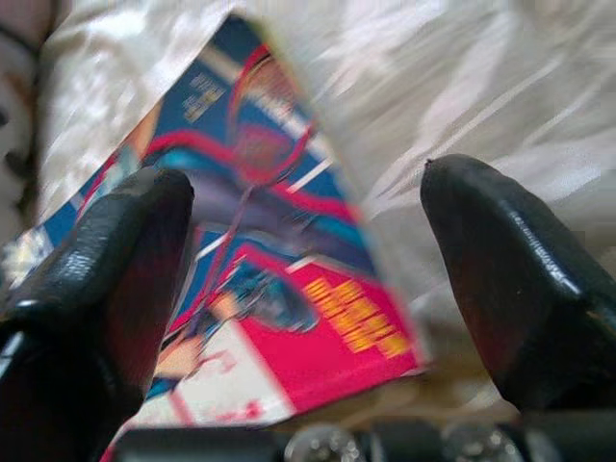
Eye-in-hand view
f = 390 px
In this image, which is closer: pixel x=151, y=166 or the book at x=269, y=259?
The book at x=269, y=259
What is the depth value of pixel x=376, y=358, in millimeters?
120 millimeters
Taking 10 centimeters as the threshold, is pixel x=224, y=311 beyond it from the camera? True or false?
True
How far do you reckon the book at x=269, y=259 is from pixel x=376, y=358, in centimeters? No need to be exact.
5 centimeters
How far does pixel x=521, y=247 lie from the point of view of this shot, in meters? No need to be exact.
0.06 meters
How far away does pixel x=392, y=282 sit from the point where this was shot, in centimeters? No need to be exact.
12 centimeters
